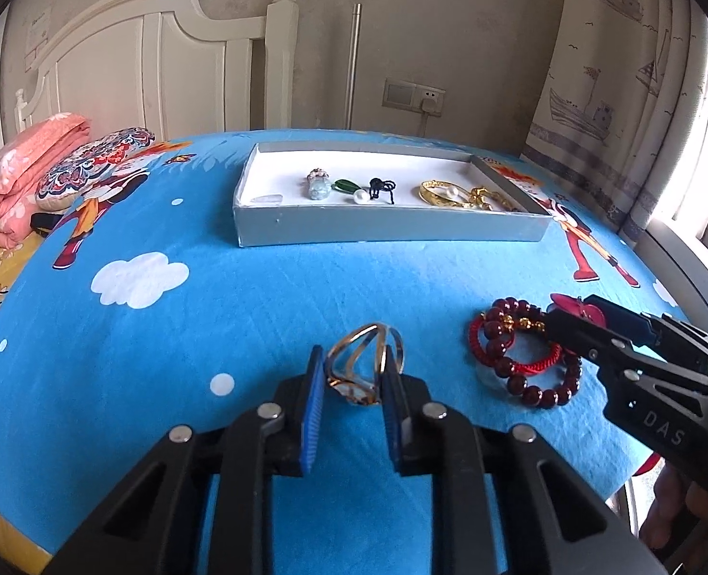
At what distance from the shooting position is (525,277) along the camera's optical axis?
0.721 feet

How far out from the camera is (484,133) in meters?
0.769

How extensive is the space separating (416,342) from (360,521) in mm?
101

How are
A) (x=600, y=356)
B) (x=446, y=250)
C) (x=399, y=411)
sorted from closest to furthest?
(x=399, y=411) < (x=600, y=356) < (x=446, y=250)

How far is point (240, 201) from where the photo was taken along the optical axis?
196 mm

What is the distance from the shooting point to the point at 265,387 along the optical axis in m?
0.133

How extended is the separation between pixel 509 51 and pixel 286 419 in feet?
3.328

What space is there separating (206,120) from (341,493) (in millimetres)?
978

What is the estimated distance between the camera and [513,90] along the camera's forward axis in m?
0.657

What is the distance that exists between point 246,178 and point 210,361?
17.2 centimetres

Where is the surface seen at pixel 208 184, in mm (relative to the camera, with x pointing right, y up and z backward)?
(-163, 115, -288)

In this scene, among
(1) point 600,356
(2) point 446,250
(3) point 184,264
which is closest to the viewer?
(1) point 600,356

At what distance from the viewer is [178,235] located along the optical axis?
21.4cm

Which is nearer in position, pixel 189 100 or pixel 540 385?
pixel 540 385

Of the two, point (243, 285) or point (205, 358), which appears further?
point (243, 285)

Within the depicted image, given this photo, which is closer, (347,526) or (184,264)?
(347,526)

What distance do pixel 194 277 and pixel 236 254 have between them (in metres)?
0.036

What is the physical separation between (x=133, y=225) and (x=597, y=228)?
0.619 meters

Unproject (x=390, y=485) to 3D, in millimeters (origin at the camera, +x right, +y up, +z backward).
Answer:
(16, -84, -104)

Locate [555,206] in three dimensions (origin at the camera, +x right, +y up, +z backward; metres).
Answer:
(0.313, 0.124, -0.369)

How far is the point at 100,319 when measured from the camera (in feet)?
0.466

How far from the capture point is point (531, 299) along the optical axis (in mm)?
200

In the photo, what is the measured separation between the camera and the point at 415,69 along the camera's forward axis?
0.662 m
